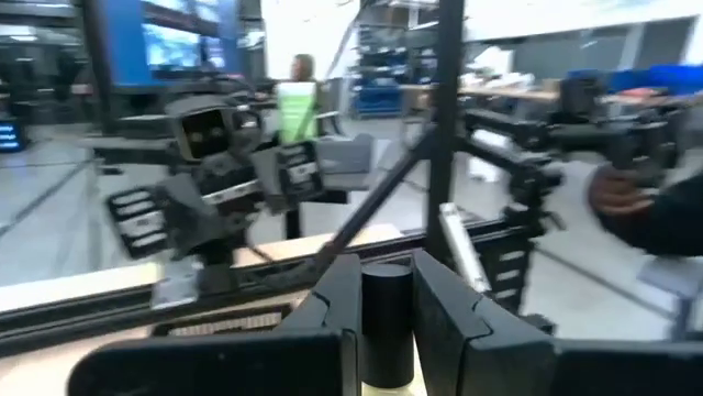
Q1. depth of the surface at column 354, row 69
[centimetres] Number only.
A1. 478.6

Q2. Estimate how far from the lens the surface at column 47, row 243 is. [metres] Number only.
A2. 2.416

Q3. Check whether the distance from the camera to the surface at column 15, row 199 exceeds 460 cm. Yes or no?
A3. no

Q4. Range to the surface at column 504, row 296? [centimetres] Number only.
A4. 71.0

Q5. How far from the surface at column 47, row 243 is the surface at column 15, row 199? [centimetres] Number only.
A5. 118.5

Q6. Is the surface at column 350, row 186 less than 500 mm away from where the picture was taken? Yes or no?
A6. no

